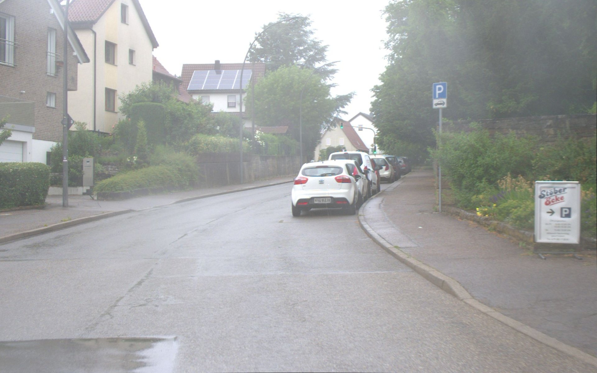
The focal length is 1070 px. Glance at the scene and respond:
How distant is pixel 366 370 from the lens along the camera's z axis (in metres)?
7.88

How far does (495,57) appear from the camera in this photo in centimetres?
2794

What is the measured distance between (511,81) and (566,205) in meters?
13.3

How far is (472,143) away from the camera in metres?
23.5

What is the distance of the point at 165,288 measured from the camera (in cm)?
1300

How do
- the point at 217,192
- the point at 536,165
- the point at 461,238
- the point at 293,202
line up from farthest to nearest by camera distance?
the point at 217,192 → the point at 293,202 → the point at 536,165 → the point at 461,238

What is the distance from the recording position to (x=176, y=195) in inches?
1653

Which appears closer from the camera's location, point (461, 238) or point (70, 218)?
point (461, 238)

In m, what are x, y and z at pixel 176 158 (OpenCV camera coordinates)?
(-5.77, -1.15, 51.09)

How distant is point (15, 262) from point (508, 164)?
1122 centimetres

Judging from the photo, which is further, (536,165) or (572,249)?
(536,165)

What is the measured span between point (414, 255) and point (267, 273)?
2572mm

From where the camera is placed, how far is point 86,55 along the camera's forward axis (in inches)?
2074

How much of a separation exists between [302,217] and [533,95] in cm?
687

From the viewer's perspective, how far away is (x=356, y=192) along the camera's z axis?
28.5m

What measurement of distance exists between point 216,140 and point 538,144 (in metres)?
34.4

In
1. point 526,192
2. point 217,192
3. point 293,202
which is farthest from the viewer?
point 217,192

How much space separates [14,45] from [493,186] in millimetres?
30393

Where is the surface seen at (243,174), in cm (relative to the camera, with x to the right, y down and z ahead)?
(-318, -52, 6437)

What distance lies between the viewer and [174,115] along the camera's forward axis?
55200 millimetres

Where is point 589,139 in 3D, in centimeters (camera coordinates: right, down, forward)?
(634, -93, 2308)

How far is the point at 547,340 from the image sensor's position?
8929 millimetres
